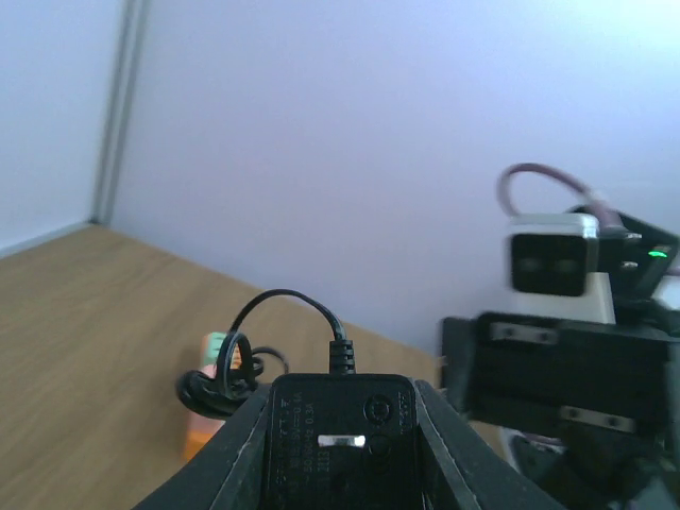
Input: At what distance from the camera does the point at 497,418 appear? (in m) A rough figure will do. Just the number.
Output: 0.25
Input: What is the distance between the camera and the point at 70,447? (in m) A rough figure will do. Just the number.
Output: 0.34
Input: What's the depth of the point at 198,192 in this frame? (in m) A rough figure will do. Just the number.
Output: 0.71
